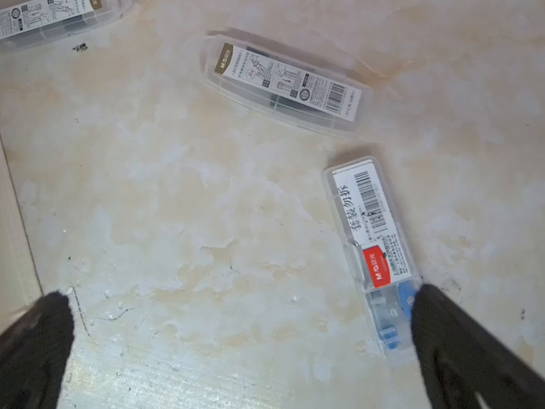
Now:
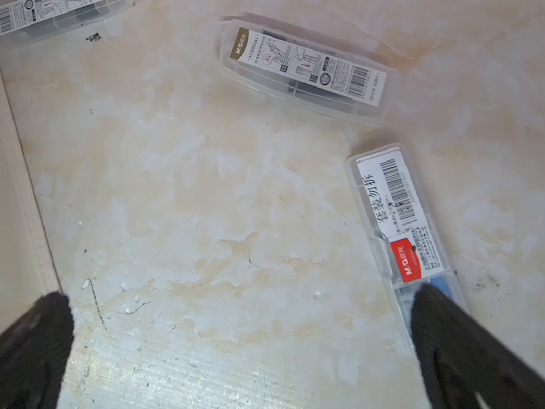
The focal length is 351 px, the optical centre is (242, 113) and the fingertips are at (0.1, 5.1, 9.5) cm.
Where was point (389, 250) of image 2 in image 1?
[361, 257]
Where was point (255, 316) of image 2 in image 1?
[235, 320]
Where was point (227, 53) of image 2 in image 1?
[211, 67]
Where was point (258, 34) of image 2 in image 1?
[242, 50]
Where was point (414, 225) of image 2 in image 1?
[385, 233]
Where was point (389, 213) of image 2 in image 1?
[362, 222]
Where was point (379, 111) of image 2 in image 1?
[355, 126]
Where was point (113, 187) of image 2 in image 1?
[97, 195]
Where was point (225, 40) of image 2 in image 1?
[210, 55]
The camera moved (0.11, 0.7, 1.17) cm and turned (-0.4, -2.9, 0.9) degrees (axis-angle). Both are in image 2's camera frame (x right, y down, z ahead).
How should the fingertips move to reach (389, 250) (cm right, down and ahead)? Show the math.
Match in image 1: (361, 257)
Lens distortion: small
Without the rotation = (361, 257) rotated by (0.4, 2.9, -0.9) degrees = (383, 255)
Parallax in x = 383 - 389 = -6 px, too small to triangulate
Depth ≈ 23.2 cm
Right of the camera ≈ 9.7 cm
Down from the camera ≈ 8.5 cm
Offset = (right, down, depth) - fingertips = (9.7, 8.5, 23.2) - (0.1, 5.1, 9.5) = (9.6, 3.4, 13.7) cm
Would the fingertips close on that exact spot? no
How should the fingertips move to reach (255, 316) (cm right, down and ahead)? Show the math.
Match in image 1: (235, 320)
Lens distortion: small
Without the rotation = (235, 320) rotated by (0.4, 2.9, -0.9) degrees = (256, 317)
Parallax in x = 256 - 255 = 1 px, too small to triangulate
Depth ≈ 24.6 cm
Right of the camera ≈ 0.9 cm
Down from the camera ≈ 13.3 cm
Offset = (right, down, depth) - fingertips = (0.9, 13.3, 24.6) - (0.1, 5.1, 9.5) = (0.8, 8.2, 15.1) cm
Would the fingertips close on that exact spot? no
